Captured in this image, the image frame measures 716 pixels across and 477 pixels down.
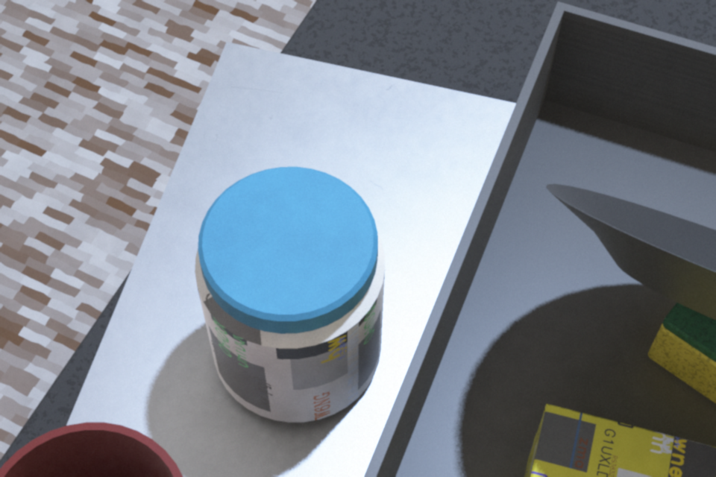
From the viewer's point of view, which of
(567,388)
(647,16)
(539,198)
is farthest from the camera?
(647,16)

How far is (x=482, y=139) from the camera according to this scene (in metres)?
0.652

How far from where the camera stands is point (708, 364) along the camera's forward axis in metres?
0.549

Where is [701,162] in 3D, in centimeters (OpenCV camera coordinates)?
(18.2, -4.0, 64.1)

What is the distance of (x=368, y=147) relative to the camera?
2.129 ft

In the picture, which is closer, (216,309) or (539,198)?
(216,309)

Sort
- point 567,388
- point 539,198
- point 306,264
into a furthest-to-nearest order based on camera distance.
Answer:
point 539,198 → point 567,388 → point 306,264

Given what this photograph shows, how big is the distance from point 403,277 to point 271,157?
0.329ft

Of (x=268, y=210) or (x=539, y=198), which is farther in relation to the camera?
(x=539, y=198)

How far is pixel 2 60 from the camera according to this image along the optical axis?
6.125ft

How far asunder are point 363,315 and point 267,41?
1.434 m

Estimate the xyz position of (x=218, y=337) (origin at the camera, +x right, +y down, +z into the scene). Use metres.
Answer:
(-0.059, 0.042, 0.518)

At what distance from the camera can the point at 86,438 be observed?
1.485 ft

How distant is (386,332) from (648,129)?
0.185 metres

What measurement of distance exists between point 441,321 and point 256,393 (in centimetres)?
8.9

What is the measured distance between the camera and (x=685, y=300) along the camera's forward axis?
43.8 cm

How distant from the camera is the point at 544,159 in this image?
25.26 inches

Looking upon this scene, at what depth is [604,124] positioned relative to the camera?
65.4 centimetres

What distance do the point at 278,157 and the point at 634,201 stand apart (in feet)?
0.616

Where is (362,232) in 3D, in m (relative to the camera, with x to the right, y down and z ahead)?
(0.002, -0.002, 0.500)

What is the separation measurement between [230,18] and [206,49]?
0.072 meters

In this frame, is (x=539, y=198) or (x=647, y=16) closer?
(x=539, y=198)

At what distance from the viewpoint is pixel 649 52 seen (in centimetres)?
60.2
